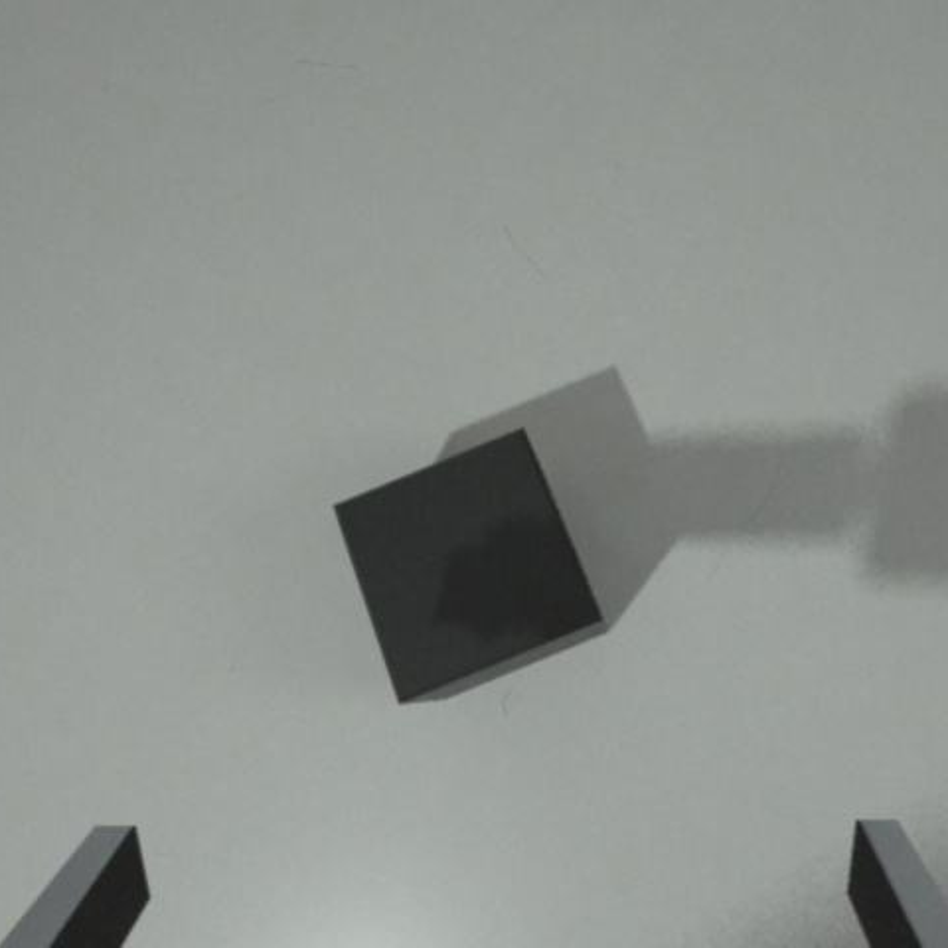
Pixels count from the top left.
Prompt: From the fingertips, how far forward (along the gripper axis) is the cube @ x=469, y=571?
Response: Around 9.0 cm.

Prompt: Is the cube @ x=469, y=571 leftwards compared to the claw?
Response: Yep.

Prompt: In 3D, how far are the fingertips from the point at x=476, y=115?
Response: Around 26.2 cm.

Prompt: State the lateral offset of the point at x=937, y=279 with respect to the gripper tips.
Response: Right 13.4 cm.

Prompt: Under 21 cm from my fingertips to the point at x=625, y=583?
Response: Yep.

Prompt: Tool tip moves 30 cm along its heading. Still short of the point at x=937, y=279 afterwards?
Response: Nope.

